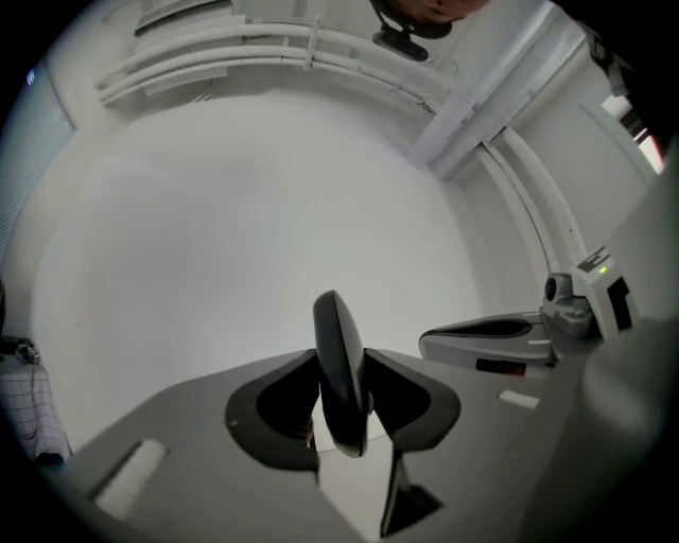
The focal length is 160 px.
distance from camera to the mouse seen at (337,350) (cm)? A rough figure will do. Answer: 9 centimetres
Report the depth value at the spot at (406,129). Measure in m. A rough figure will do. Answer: 1.07 metres
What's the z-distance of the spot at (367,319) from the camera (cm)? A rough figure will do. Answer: 48 centimetres
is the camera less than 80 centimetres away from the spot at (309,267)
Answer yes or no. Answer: yes
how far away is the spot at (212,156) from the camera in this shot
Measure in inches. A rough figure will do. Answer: 20 inches
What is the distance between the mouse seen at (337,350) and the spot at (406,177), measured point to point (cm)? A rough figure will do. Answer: 97 centimetres
